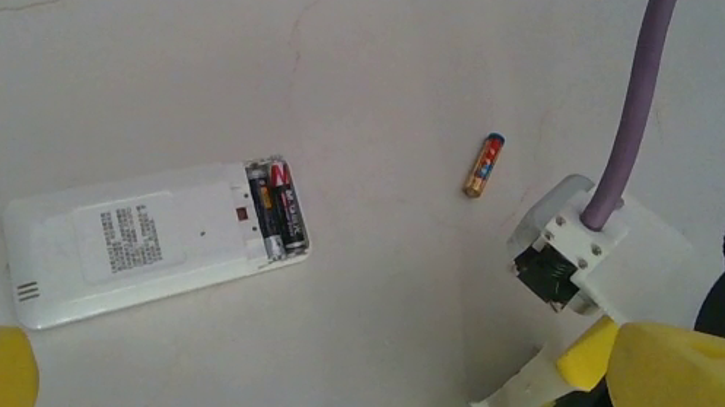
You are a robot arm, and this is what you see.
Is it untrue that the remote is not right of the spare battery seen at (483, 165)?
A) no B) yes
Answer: A) no
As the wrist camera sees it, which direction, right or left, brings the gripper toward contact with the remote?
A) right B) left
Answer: B) left
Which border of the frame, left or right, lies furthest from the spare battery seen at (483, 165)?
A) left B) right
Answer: A) left
